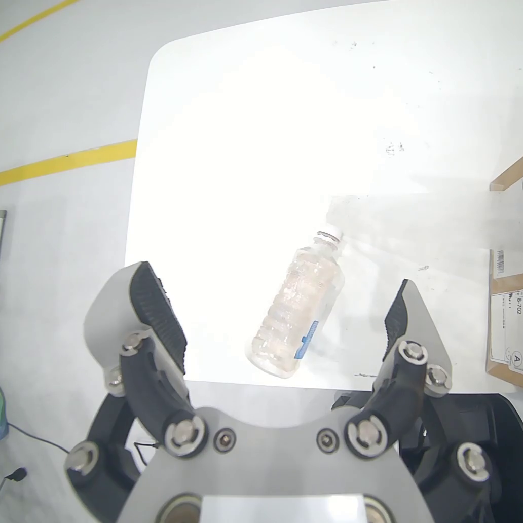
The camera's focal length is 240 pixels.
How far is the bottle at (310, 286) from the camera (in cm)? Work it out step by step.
Physical size ≈ 18.1 cm
Edges: (268, 372), (339, 229)
Size in the image = √((339 − 268)² + (372 − 229)²) = 160 px
Depth = focal length × physical size / size in the image = 240 × 18.1 / 160 = 27.1 cm
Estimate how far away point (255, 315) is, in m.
0.330
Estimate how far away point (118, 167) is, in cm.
115.0
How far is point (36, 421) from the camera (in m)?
1.045
